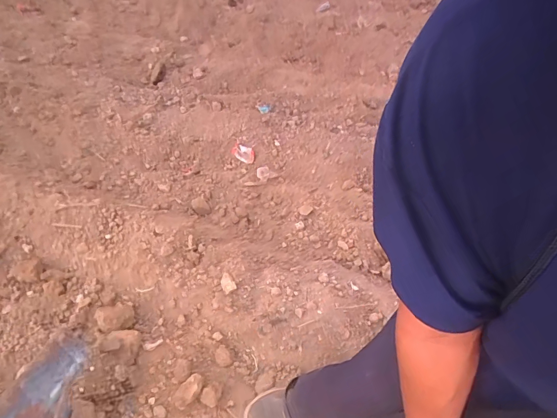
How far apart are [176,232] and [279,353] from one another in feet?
1.911

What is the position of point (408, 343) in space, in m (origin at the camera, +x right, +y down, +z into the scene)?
(0.138, 0.143, 0.410)

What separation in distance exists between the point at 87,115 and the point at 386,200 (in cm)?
225.5

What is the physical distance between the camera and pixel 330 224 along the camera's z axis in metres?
1.706

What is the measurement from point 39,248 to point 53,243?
0.058m

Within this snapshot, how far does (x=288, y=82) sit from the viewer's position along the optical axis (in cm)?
241.7

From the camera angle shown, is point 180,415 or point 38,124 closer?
point 180,415

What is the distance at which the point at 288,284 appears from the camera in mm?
1392

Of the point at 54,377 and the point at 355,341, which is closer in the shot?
the point at 54,377

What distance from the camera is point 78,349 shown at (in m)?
1.163

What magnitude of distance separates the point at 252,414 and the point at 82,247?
3.027ft

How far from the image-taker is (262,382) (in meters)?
1.306

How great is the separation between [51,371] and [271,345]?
65.8 cm

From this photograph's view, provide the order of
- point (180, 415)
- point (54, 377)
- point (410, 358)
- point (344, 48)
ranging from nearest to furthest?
point (410, 358), point (54, 377), point (180, 415), point (344, 48)

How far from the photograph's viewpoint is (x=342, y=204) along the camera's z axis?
177.7cm

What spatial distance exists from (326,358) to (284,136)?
1.197 m

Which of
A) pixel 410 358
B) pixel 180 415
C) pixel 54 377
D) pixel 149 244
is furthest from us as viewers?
pixel 149 244

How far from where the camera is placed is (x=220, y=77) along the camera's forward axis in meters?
2.458

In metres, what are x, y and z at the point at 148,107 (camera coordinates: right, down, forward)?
(-0.754, -0.585, 2.231)

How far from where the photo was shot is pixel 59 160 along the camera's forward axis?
2.028 meters

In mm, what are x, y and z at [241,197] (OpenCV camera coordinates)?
(-172, -51, 1781)

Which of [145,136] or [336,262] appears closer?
[336,262]

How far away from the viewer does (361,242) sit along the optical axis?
5.389 feet
